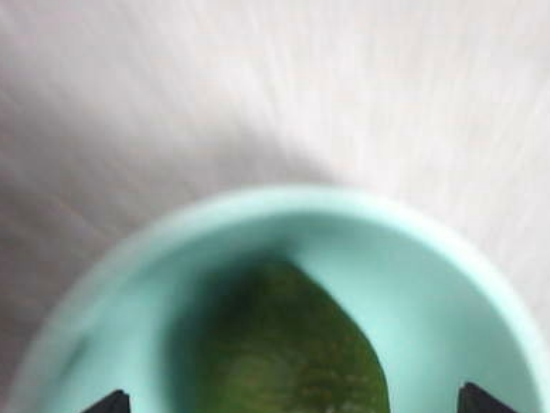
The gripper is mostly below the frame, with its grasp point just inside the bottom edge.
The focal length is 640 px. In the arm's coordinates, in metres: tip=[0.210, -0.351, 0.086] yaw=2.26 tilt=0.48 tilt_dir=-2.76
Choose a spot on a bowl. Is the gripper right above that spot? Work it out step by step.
Bowl: at (445, 324)
Going straight down, the gripper lands at: (290, 395)
Gap right in the image ≈ 0.042 m
Gap up in the image ≈ 0.015 m
Image right, in the arm's axes = (cos(yaw), sin(yaw)) = (cos(2.26), sin(2.26)) = (-0.636, 0.772)
Image up, in the arm's axes = (-sin(yaw), cos(yaw)) = (-0.772, -0.636)
Move = gap right · image right + gap up · image up = 0.042 · (-0.636, 0.772) + 0.015 · (-0.772, -0.636) = (-0.038, 0.023) m
New position = tip + move = (0.210, -0.351) + (-0.038, 0.023) = (0.172, -0.328) m
Length of the move = √((-0.038)² + 0.023²) = 0.044 m
Lined up (within 0.02 m)? 0.044 ≥ 0.02, so no
